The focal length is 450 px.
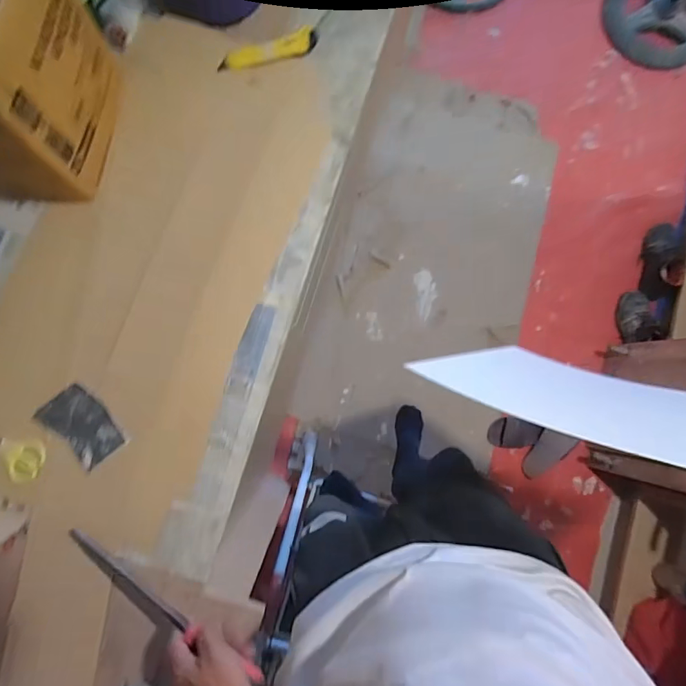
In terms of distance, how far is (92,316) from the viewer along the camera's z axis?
2.013 feet

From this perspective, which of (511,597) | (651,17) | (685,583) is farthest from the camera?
(651,17)

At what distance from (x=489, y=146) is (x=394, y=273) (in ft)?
1.92

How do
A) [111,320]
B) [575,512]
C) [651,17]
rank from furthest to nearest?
[651,17] → [575,512] → [111,320]

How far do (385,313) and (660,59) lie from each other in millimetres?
1471

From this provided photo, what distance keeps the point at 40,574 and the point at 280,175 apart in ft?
2.15

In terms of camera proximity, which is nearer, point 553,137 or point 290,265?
point 290,265

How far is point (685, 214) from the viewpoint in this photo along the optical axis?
165.3cm

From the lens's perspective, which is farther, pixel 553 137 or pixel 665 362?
pixel 553 137

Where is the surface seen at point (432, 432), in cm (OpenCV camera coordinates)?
(30.6, 30.6, 153.8)

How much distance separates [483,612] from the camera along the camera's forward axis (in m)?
0.35

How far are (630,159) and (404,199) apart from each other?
2.887ft

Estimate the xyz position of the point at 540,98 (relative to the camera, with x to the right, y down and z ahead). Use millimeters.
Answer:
(735, -908, 1683)

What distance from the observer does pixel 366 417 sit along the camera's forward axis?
60.08 inches

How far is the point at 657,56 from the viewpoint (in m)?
1.74

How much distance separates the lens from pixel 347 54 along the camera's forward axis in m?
0.68

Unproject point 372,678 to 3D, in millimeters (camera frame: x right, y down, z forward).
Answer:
(22, 246, 332)

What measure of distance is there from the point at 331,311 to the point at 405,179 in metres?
0.56

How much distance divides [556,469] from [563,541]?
24.8cm

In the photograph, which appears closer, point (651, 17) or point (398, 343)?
point (398, 343)

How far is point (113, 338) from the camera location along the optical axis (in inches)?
24.08

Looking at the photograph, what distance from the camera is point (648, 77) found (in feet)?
5.71

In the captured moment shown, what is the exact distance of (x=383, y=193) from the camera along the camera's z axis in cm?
159.2
